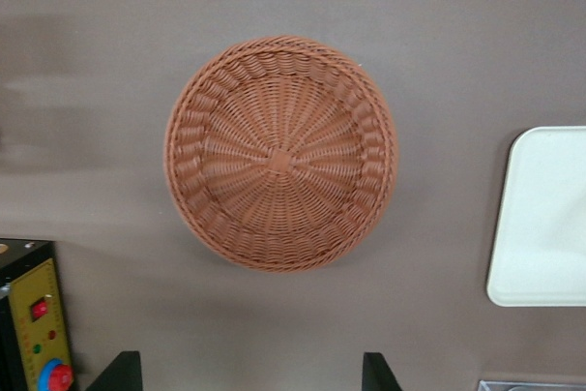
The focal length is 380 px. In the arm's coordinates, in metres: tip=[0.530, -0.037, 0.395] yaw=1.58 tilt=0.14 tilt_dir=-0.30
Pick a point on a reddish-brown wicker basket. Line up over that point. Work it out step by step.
Reddish-brown wicker basket: at (281, 159)
Going straight down, the gripper lands at: (284, 194)
Error right in the picture ≈ -0.003 m
Error up in the picture ≈ 0.049 m
Picture right, in the arm's axes = (cos(yaw), sin(yaw)) = (cos(1.58), sin(1.58)) = (-0.009, 1.000)
Picture up, in the arm's axes = (-sin(yaw), cos(yaw)) = (-1.000, -0.009)
Move = error right * picture right + error up * picture up = -0.003 * (-0.009, 1.000) + 0.049 * (-1.000, -0.009) = (-0.049, -0.003) m
Goal = tip + move = (0.530, -0.037) + (-0.049, -0.003) = (0.481, -0.040) m
Length of the move = sqrt((-0.049)^2 + (-0.003)^2) = 0.049 m
Lined up already (within 0.02 m)? 0.049 >= 0.02, so no
